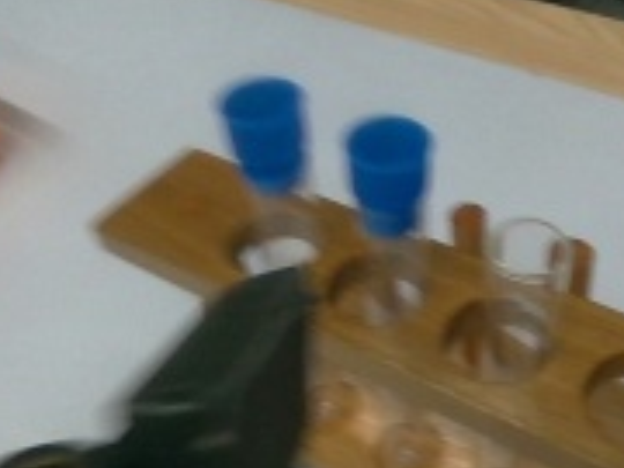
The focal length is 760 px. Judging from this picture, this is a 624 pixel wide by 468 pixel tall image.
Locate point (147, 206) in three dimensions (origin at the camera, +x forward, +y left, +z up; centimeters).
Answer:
(19.9, 3.9, 0.6)

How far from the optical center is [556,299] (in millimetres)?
130

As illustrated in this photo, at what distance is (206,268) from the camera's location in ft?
0.583

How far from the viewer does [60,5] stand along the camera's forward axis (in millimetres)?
502

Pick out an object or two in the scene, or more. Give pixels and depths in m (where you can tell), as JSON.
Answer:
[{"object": "uncapped clear tube", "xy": [528, 268]}, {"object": "wooden rack", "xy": [566, 452], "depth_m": 0.126}]

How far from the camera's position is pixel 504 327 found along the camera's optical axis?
0.137 meters

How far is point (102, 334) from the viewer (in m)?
0.293

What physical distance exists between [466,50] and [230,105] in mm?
300

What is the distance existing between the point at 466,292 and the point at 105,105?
0.296m

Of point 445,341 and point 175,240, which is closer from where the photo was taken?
point 445,341

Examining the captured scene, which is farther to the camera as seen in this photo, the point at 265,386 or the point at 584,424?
the point at 584,424

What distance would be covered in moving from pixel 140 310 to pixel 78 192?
0.086 m

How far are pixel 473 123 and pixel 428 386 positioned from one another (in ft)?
0.712

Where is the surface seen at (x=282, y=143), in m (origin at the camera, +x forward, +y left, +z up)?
(0.148, 0.005, 0.017)

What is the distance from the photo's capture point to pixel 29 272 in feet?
1.070

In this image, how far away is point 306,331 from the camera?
0.088 meters

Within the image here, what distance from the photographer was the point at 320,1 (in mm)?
489

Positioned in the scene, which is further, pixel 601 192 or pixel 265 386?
pixel 601 192
